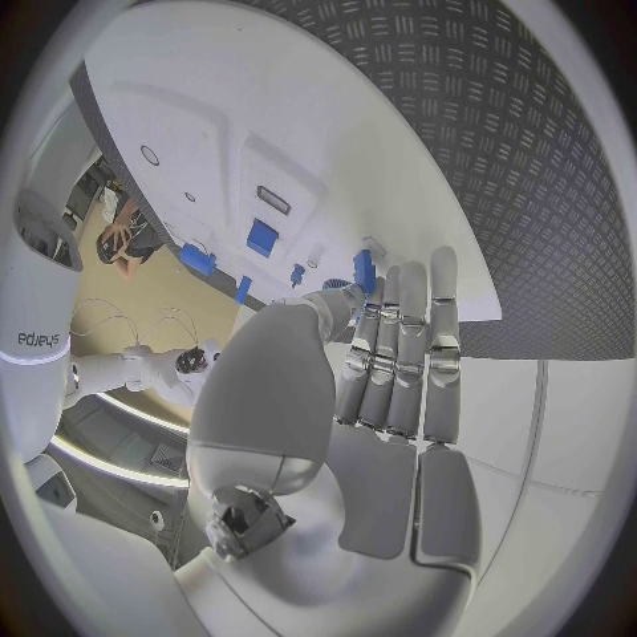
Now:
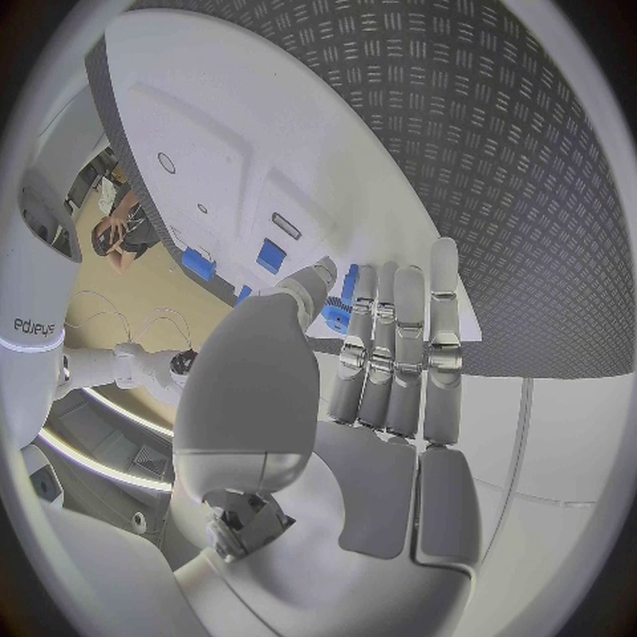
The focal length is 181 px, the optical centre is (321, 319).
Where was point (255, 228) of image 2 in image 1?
[243, 209]
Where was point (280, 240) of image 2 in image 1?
[270, 218]
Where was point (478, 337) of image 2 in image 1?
[497, 316]
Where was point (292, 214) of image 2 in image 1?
[277, 184]
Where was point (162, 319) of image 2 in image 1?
[171, 319]
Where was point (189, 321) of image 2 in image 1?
[197, 320]
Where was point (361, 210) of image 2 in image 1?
[355, 168]
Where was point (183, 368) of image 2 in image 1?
[189, 366]
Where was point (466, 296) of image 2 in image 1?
[484, 267]
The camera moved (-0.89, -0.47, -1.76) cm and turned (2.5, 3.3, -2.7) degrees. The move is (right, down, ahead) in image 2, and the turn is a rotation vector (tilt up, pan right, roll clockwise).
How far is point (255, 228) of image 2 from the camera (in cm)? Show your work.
Same point in image 1: (243, 209)
Lens distortion: too large to triangulate
Estimated depth ~ 14.0 cm
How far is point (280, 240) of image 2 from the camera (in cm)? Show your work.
Same point in image 1: (270, 218)
Lens distortion: too large to triangulate
Estimated depth ~ 14.2 cm
